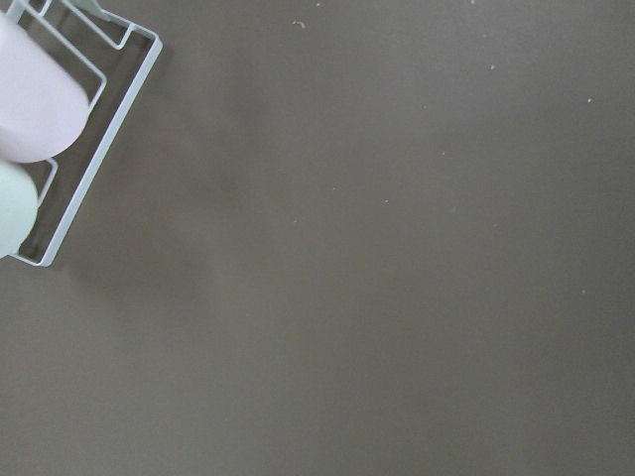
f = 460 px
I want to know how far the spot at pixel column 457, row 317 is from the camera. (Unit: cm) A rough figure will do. 40 cm
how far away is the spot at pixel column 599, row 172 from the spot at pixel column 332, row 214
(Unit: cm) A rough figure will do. 25 cm
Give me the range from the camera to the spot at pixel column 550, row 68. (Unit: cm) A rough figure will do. 43 cm
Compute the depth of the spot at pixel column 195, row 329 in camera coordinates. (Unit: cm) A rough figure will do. 39 cm
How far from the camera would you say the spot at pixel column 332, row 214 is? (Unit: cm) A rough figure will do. 41 cm
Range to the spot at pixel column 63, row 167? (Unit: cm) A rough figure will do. 40 cm
